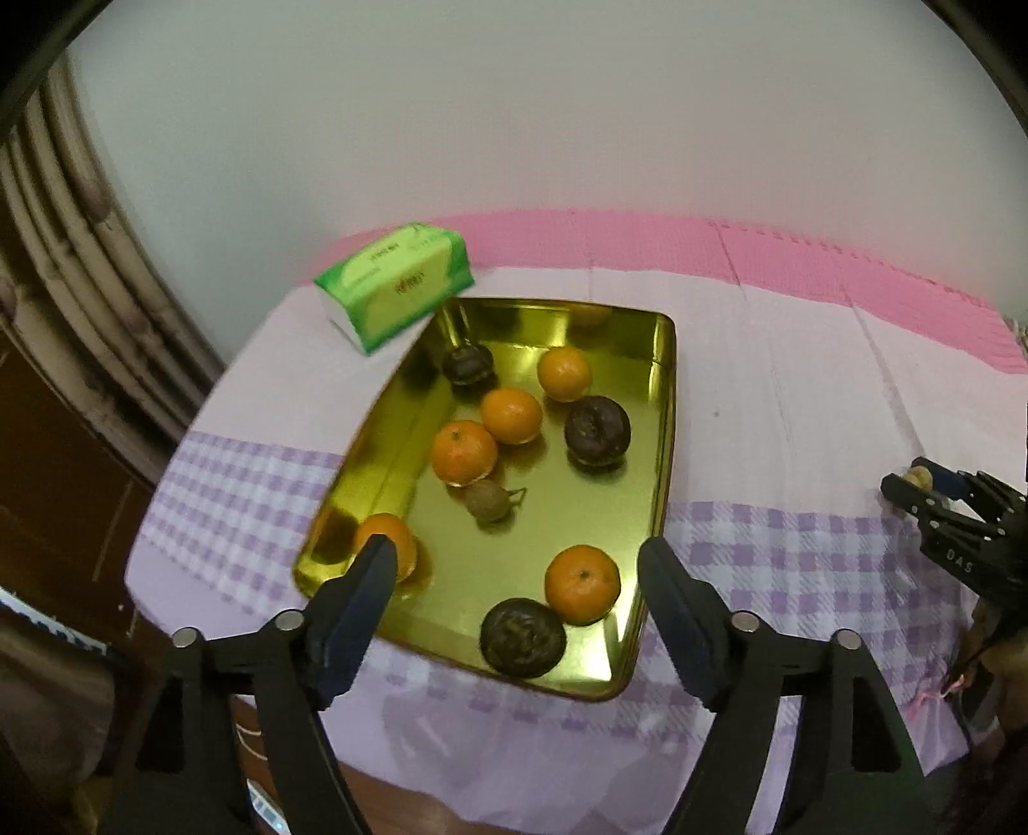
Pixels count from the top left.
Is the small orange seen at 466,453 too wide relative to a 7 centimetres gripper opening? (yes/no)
No.
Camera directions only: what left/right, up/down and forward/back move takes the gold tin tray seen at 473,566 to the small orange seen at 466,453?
Left: 0.4 centimetres, up: 6.5 centimetres, forward: 1.0 centimetres.
